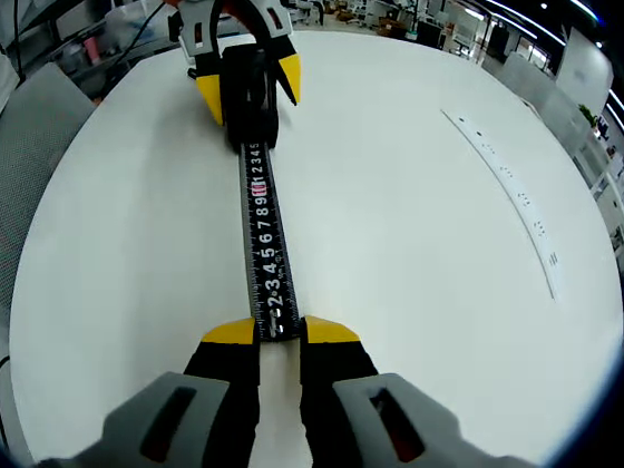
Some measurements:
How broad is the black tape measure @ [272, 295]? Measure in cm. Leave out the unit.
2.4
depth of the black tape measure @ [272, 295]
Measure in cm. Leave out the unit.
12.3
